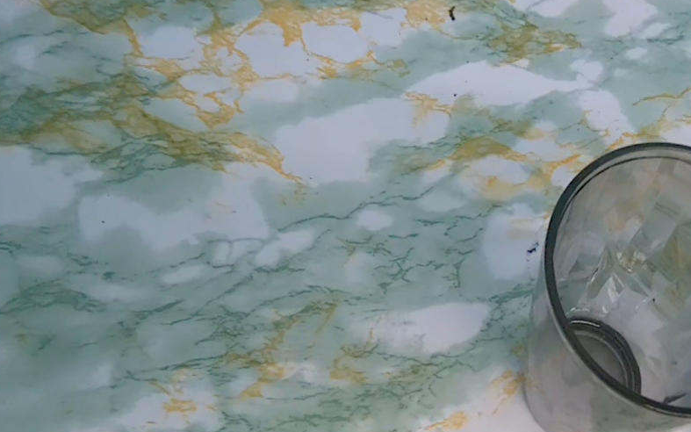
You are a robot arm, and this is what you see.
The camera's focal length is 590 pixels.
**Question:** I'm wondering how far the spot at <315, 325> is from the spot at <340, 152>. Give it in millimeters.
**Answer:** It comes to 96 millimeters.

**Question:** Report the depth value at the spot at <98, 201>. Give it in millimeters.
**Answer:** About 359 millimeters from the camera.

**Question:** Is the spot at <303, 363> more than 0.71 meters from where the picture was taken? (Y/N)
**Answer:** N.

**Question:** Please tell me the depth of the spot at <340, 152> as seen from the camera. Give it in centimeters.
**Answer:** The spot at <340, 152> sits about 35.8 centimeters away.

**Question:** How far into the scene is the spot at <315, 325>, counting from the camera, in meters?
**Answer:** The camera is 0.314 meters from the spot at <315, 325>.

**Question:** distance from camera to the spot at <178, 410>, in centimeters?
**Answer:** About 30.5 centimeters from the camera.

